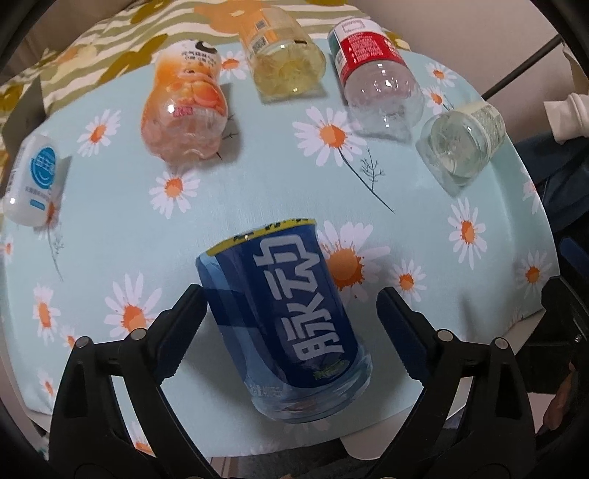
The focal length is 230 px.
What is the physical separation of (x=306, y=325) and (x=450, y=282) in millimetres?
150

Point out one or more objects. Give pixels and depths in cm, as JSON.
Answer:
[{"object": "table", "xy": [235, 192], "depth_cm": 15.2}]

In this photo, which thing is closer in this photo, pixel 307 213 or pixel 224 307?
pixel 224 307

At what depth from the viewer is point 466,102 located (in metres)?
0.21

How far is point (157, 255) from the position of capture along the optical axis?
0.14 meters

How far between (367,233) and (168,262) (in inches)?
5.51

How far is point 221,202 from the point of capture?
15.0 centimetres

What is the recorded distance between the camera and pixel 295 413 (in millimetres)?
70

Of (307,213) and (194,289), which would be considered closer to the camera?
(194,289)

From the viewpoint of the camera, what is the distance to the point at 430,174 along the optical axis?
0.18 meters

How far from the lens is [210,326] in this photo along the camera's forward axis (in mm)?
129

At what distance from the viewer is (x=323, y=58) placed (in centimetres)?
14.2

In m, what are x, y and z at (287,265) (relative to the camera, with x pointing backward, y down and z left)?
(-0.084, 0.015, 0.002)

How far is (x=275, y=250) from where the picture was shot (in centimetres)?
8.4

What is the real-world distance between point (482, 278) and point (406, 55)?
313mm

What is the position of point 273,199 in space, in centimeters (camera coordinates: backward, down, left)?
(-15.4, -1.8, 1.3)

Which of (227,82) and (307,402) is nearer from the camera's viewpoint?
(307,402)

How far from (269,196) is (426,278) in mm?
136
